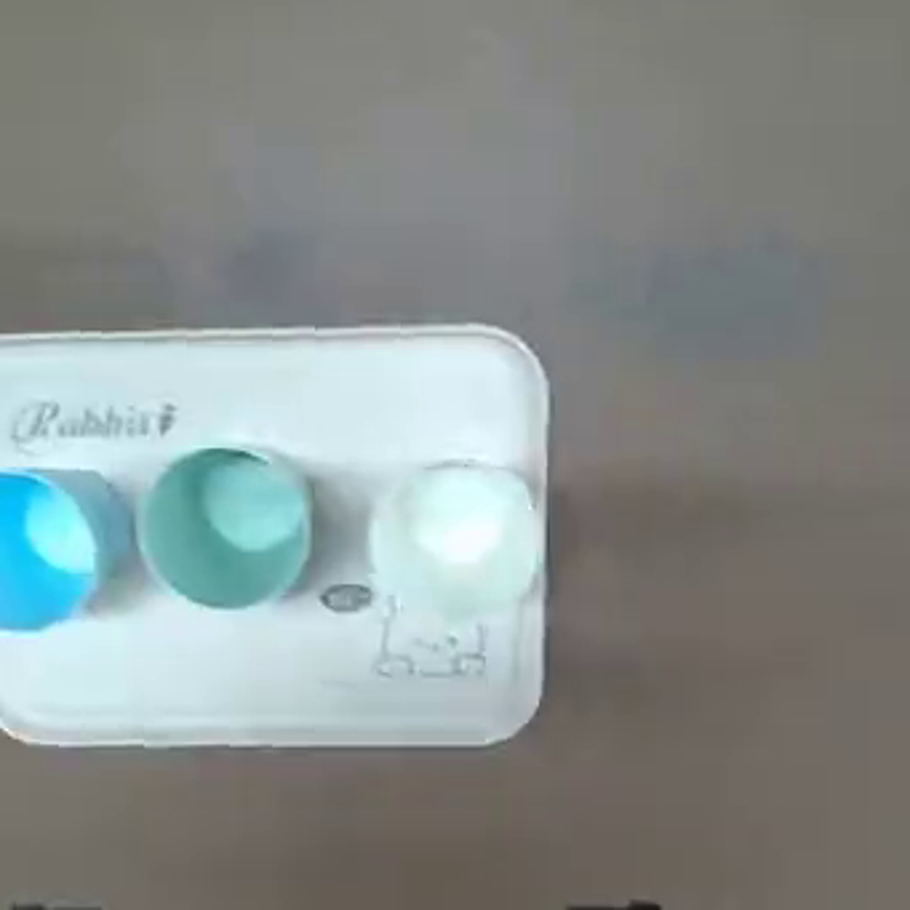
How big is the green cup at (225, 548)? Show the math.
True size ≈ 8.2 cm
Edges: (225, 449), (225, 607)
Apparent size = 607 - 449 = 158 px
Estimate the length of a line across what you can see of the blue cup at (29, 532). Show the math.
True size ≈ 7.8 cm
Edges: (29, 471), (29, 631)
Apparent size = 631 - 471 = 160 px
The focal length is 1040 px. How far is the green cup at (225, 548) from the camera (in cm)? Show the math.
Distance = focal length · true size / apparent size = 1040 · 8.2 / 158 = 54.0 cm
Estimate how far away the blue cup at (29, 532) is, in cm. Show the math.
Distance = focal length · true size / apparent size = 1040 · 7.8 / 160 = 50.7 cm
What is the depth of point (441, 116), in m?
0.497
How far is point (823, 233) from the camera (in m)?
0.506
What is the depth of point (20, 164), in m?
0.508
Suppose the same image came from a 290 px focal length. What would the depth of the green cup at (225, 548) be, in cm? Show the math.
Distance = focal length · true size / apparent size = 290 · 8.2 / 158 = 15.1 cm
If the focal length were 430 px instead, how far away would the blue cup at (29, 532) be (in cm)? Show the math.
Distance = focal length · true size / apparent size = 430 · 7.8 / 160 = 21.0 cm
